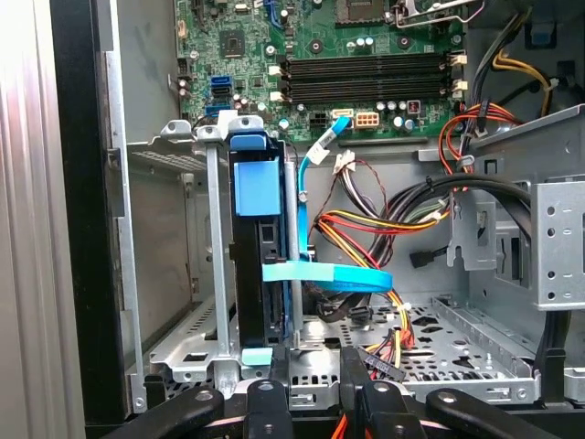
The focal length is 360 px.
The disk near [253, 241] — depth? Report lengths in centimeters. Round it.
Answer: 18 cm
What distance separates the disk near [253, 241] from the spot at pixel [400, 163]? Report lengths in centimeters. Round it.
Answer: 19 cm
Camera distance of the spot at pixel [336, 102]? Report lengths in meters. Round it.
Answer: 0.31 m
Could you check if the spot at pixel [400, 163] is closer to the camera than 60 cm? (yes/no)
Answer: Yes
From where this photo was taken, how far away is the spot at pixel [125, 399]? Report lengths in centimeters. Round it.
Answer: 17 cm
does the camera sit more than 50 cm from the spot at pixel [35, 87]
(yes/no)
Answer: No
